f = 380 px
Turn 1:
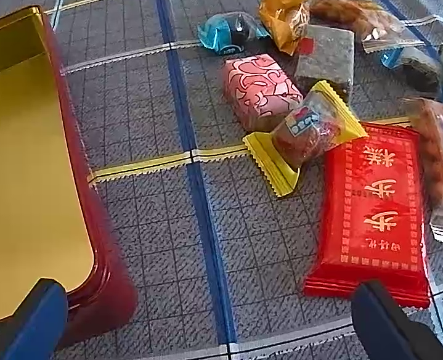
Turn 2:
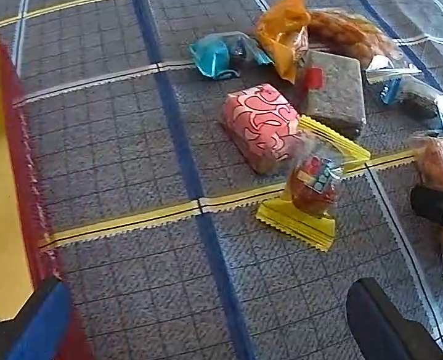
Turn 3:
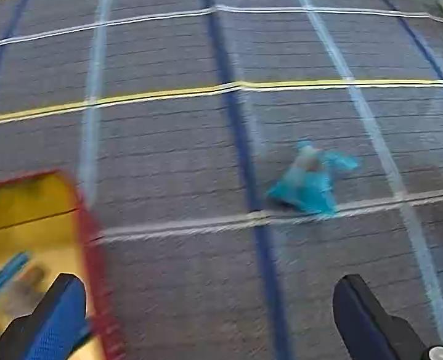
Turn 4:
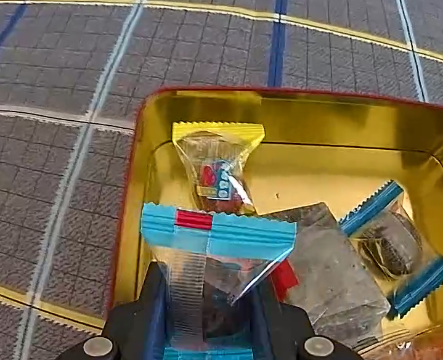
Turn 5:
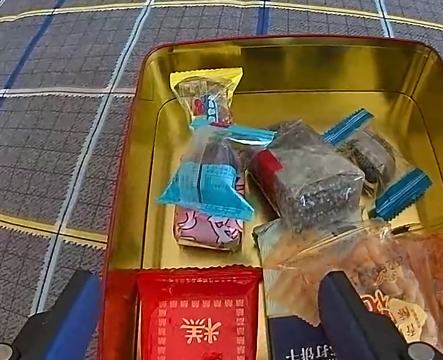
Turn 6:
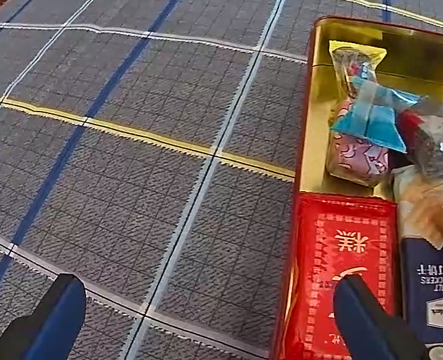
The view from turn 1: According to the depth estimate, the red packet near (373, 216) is 17.7 centimeters from the camera.
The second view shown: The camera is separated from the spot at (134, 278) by 17.7 centimeters.
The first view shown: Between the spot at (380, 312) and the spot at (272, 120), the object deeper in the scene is the spot at (272, 120).
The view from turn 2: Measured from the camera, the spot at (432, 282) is 18.3 centimeters away.
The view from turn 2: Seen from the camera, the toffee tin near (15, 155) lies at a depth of 15.0 centimeters.
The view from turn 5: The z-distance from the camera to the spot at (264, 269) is 17.3 centimeters.
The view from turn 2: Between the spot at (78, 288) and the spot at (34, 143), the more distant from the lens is the spot at (34, 143).
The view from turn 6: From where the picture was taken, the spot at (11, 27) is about 37.1 centimeters away.
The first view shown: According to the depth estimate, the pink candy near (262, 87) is 21.0 centimeters from the camera.
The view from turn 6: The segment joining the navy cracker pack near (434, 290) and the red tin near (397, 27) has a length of 17.7 centimeters.
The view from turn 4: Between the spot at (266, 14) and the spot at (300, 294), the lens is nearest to the spot at (300, 294).
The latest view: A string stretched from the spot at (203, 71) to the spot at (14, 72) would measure 19.1 centimeters.
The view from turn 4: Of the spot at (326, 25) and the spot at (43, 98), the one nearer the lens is the spot at (43, 98).
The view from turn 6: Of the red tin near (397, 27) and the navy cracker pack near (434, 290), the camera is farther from the red tin.
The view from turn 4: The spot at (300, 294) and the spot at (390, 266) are 6.4 centimeters apart.
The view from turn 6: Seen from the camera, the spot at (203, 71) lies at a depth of 29.0 centimeters.
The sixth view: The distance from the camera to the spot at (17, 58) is 33.4 centimeters.
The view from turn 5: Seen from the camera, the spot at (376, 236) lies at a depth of 16.1 centimeters.
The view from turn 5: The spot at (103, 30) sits 30.2 centimeters from the camera.
